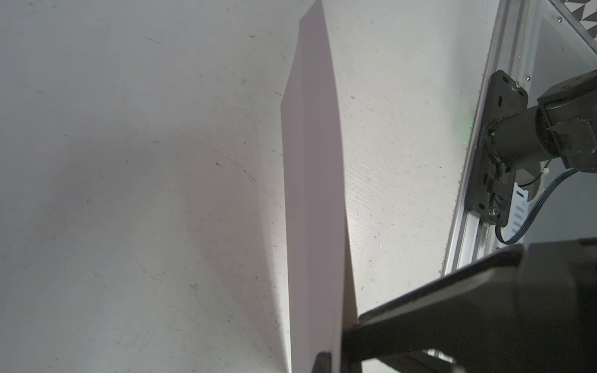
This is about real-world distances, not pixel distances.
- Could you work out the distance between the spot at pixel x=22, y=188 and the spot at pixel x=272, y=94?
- 185 mm
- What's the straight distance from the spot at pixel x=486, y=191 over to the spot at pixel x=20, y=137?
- 427 mm
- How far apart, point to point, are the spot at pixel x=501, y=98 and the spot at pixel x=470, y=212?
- 150 mm
